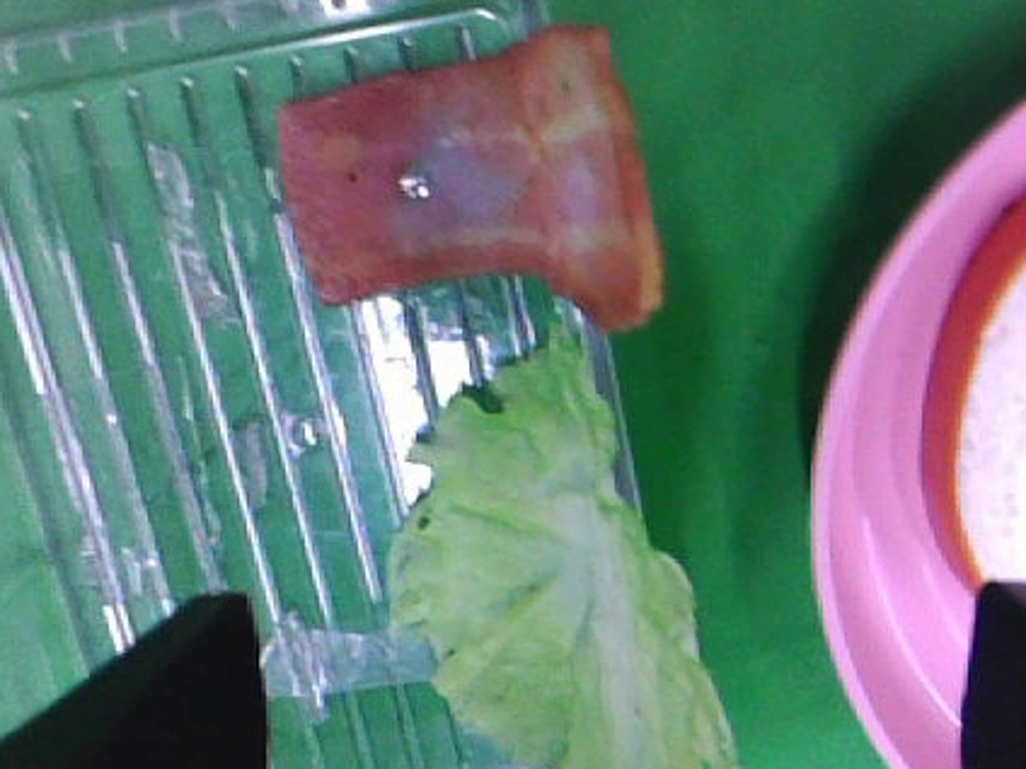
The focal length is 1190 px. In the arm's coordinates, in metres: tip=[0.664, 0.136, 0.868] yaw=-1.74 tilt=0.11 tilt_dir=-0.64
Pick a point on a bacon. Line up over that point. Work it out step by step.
Bacon: at (499, 163)
Where the gripper would land: (576, 414)
Gap right in the picture ≈ -0.014 m
Gap up in the picture ≈ 0.037 m
Picture right, in the arm's axes = (cos(yaw), sin(yaw)) = (cos(-1.74), sin(-1.74)) = (-0.168, -0.986)
Picture up, in the arm's axes = (-sin(yaw), cos(yaw)) = (0.986, -0.168)
Move = gap right × picture right + gap up × picture up = -0.014 × (-0.168, -0.986) + 0.037 × (0.986, -0.168) = (0.039, 0.008) m
Target = tip + move = (0.664, 0.136) + (0.039, 0.008) = (0.703, 0.144) m
Distance to move = √(0.039² + 0.008²) = 0.040 m
Lined up before moving (within 0.02 m)? 0.040 ≥ 0.02, so no
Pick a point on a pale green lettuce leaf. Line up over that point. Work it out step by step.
Pale green lettuce leaf: at (557, 622)
Where the gripper would land: (576, 414)
Gap right in the picture ≈ -0.001 m
Gap up in the picture ≈ -0.058 m
Picture right, in the arm's axes = (cos(yaw), sin(yaw)) = (cos(-1.74), sin(-1.74)) = (-0.168, -0.986)
Picture up, in the arm's axes = (-sin(yaw), cos(yaw)) = (0.986, -0.168)
Move = gap right × picture right + gap up × picture up = -0.001 × (-0.168, -0.986) + (-0.058) × (0.986, -0.168) = (-0.057, 0.011) m
Target = tip + move = (0.664, 0.136) + (-0.057, 0.011) = (0.607, 0.147) m
Distance to move = √((-0.057)² + 0.011²) = 0.058 m
Lined up before moving (within 0.02 m)? 0.058 ≥ 0.02, so no
